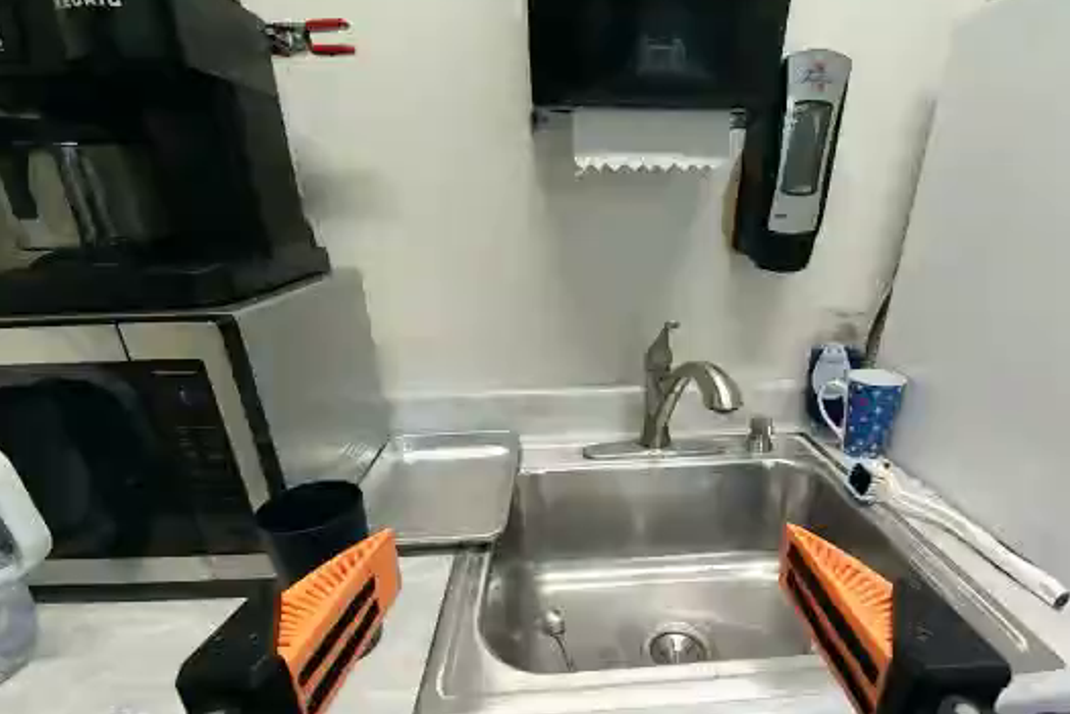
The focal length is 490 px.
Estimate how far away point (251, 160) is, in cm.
53.3
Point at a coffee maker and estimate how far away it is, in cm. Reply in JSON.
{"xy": [102, 154], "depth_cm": 48.7}
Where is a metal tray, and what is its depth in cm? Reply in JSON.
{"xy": [437, 486], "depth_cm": 77.3}
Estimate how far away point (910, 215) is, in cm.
84.3
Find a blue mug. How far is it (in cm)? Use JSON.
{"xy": [873, 390], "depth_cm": 79.7}
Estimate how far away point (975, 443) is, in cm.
68.9
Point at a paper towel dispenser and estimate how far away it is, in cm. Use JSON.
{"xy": [655, 13], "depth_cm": 52.5}
